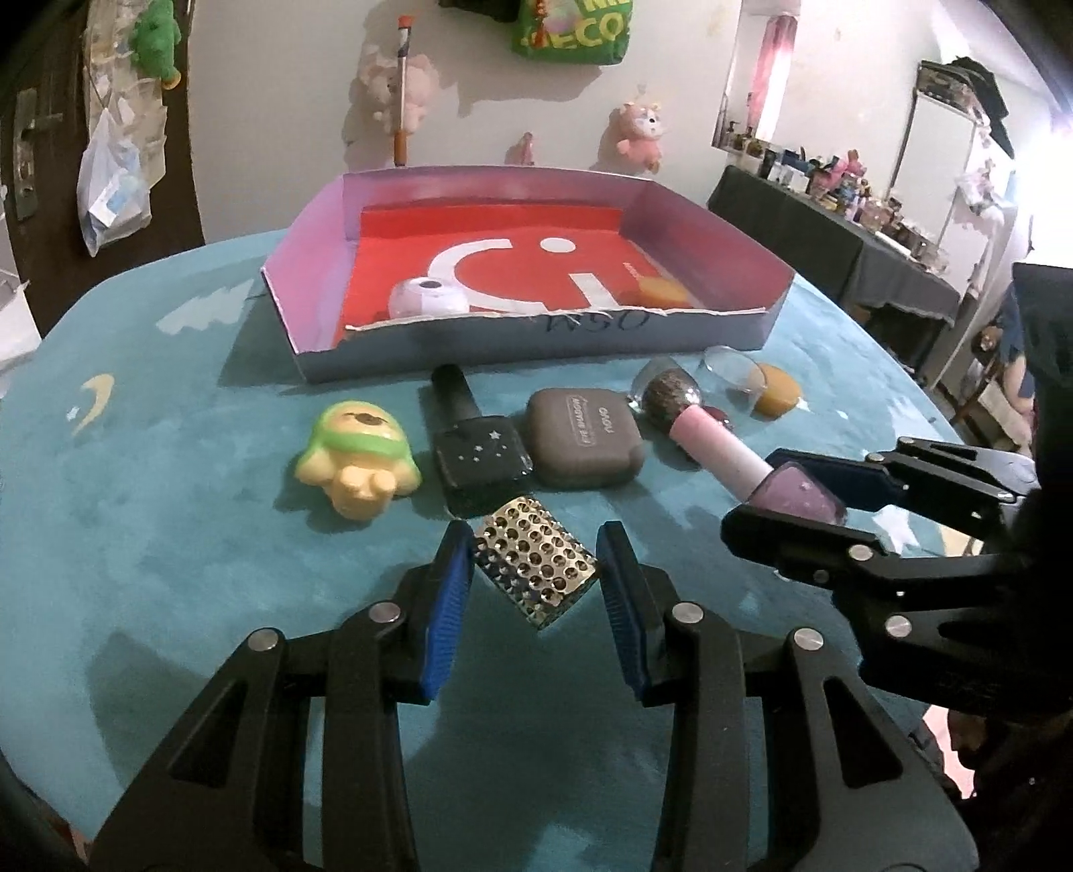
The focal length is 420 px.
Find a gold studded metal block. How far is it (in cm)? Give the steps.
Location: (530, 558)
Opposite edges: (501, 589), (563, 528)
Size in pixels = sqrt((563 - 501)^2 + (589 - 528)^2) = 87 px
Real size ≈ 2.3 cm
Depth = focal length * real size / size in pixels = 420 * 2.3 / 87 = 11.1 cm
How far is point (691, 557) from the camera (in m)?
0.153
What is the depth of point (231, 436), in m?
0.167
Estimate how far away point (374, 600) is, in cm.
12.8
